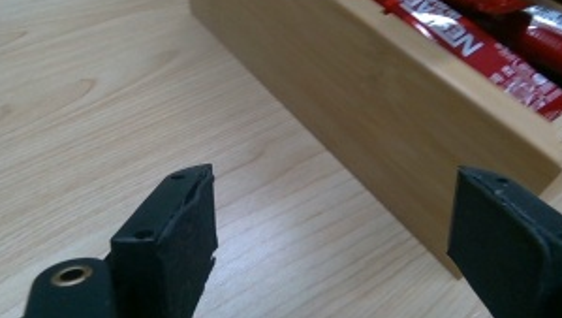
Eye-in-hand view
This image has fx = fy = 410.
Input: How far is it from point <19, 183> over to point <187, 100>, in cm? Round it. Say it as you would aloud.
Output: Nine centimetres
Input: Along the viewing direction, how far away is point <53, 190>, in cm? Round it. Say it as you would aloud.
Output: Eighteen centimetres
Input: Which lies at a shorter distance from the camera: point <352, 221> or point <147, 8>?
Output: Point <352, 221>
Input: Estimate depth: point <29, 273>. I need it in cm. Round it. Say it as you would aloud.
Output: Sixteen centimetres
Input: Need depth of point <187, 100> from the camera. I need it in cm. Round it. Say it as you would aloud.
Output: Twenty-two centimetres
Input: What is the depth value of point <19, 183>, in cm? Round it. Say it as you would aloud.
Output: Eighteen centimetres
Input: Say the depth of point <79, 279>. I need it in cm. Round it. Say it as you would aloud.
Output: Six centimetres
